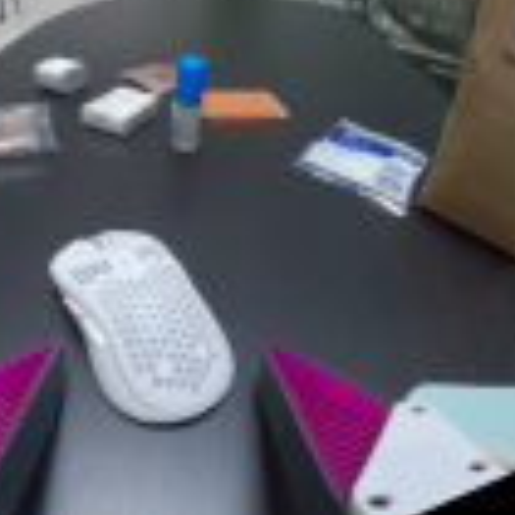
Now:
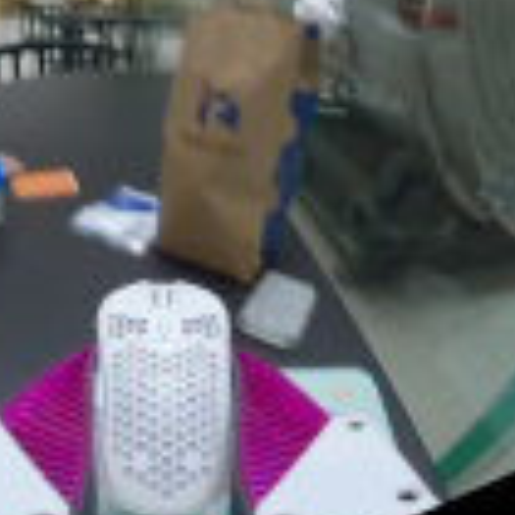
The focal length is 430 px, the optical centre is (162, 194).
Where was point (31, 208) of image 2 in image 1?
[230, 134]
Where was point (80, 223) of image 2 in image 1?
[315, 161]
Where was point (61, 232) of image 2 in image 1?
[285, 171]
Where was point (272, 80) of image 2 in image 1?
out of view
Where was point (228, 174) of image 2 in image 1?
out of view
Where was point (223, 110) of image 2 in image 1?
out of view
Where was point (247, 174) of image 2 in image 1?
out of view
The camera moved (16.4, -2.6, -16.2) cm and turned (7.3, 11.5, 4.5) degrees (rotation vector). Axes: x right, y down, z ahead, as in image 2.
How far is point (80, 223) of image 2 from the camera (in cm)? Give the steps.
In image 1: (315, 161)
Lens distortion: too large to triangulate
Estimated depth: about 55.0 cm
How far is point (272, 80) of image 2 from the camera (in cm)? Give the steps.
In image 1: out of view, so can't triangulate
Estimated depth: about 37.3 cm
